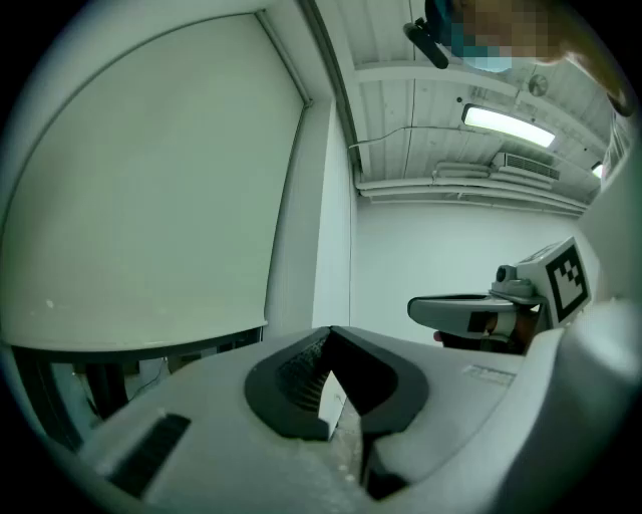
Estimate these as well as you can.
depth from camera for the point at (x=390, y=225)
Give it in m. Reply in plain English.
It's roughly 1.91 meters from the lens.

depth from camera for the point at (x=435, y=244)
Give it in m. Reply in plain English.
It's roughly 1.68 meters from the lens.

depth from camera for the point at (x=317, y=145)
Give it in m. Reply in plain English.
It's roughly 0.71 meters from the lens.

depth from camera for the point at (x=422, y=231)
Give it in m. Reply in plain English.
It's roughly 1.77 meters from the lens.

